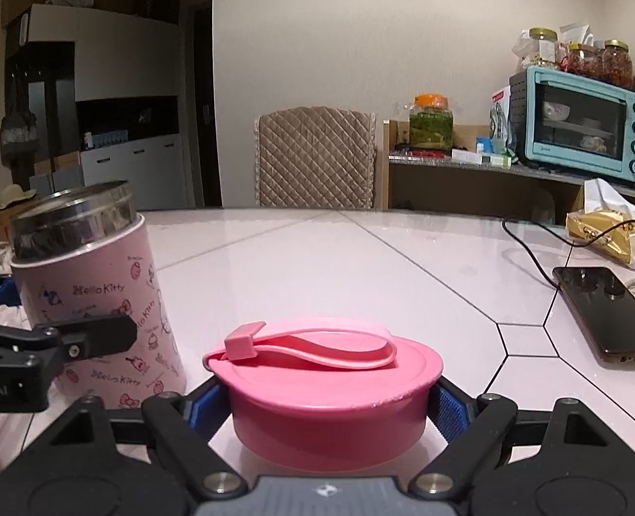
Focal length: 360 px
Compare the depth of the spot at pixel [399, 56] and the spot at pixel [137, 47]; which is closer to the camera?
spot at pixel [399, 56]
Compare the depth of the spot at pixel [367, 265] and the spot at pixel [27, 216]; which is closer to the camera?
spot at pixel [27, 216]
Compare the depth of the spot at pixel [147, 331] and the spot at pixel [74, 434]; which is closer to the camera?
spot at pixel [74, 434]
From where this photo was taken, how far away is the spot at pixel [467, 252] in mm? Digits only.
407
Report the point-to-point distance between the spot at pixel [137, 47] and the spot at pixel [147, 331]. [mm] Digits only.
2928
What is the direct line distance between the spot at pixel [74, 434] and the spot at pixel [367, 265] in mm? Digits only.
334
